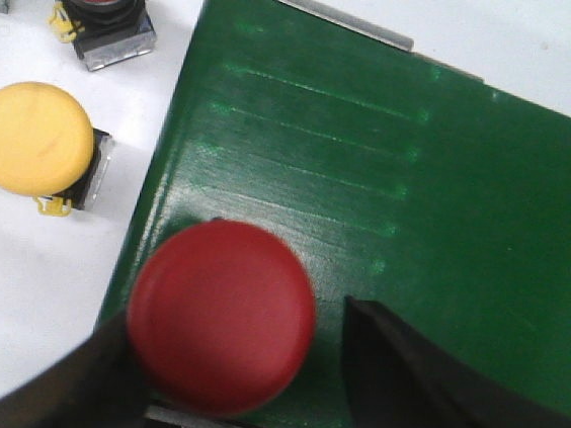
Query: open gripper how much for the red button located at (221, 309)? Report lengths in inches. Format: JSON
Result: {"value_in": 1.6}
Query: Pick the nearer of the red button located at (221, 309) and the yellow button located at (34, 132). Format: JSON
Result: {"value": "red button"}
